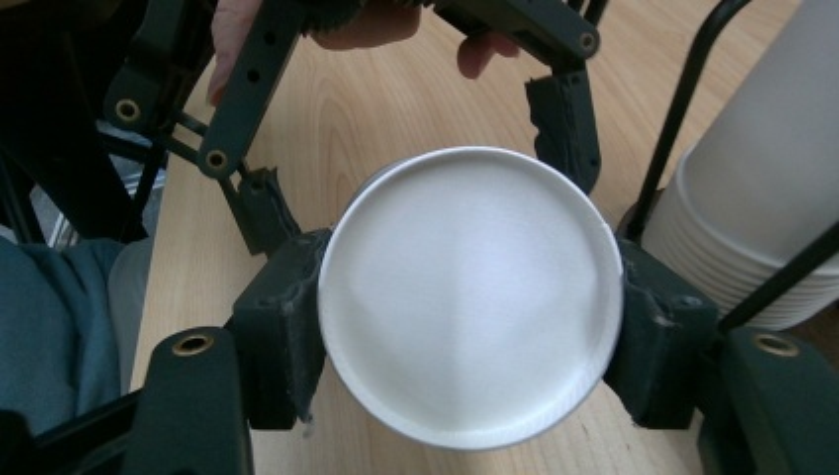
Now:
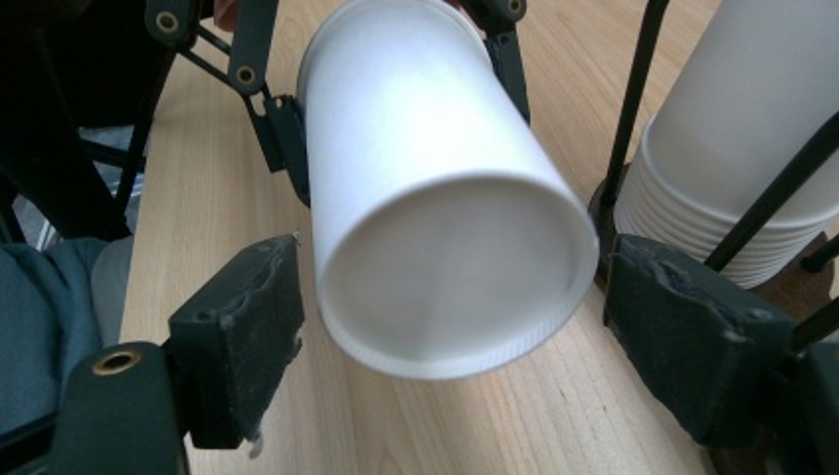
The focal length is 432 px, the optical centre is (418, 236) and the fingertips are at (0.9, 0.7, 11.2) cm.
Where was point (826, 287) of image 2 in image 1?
out of view
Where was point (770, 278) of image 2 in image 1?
[805, 320]
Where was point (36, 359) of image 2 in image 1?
[54, 366]
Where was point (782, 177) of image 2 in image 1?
[838, 229]
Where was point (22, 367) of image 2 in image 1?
[40, 374]
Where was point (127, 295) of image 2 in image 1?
[145, 303]
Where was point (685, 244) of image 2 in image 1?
[719, 283]
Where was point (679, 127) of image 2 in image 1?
[718, 161]
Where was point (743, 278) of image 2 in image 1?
[777, 319]
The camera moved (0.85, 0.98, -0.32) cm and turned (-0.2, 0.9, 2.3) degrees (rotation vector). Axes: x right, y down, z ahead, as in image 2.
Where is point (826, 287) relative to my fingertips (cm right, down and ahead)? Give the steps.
Match in image 1: out of view, so can't triangulate
Depth ≈ 19.1 cm
Right of the camera ≈ 18.2 cm
Down from the camera ≈ 2.3 cm
From the fingertips = (right, down, depth) − fingertips = (18.2, 2.3, 19.1) − (0.9, 0.7, 11.2) = (17.3, 1.6, 7.9) cm
Between the fingers? no
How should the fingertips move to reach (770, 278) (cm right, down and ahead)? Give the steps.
Match in image 1: (805, 320)
Lens distortion: small
Without the rotation = (805, 320) rotated by (0.2, -0.9, -2.3) degrees = (796, 302)
Shift in x = 796 − 770 = 26 px
Pixels from centre = 796 − 418 = 378 px
Depth = (focal length × move right − pixels from centre × move ahead) ÷ shift = (432 × 0.85 − 378 × (-0.32)) ÷ 26 = (367.2 − (-120.96)) ÷ 26 = 488.16 ÷ 26 = 18.8 cm
Right of the camera ≈ 15.5 cm
Down from the camera ≈ 1.8 cm
From the fingertips = (right, down, depth) − fingertips = (15.5, 1.8, 18.8) − (0.9, 0.7, 11.2) = (14.6, 1.1, 7.6) cm
Between the fingers? no
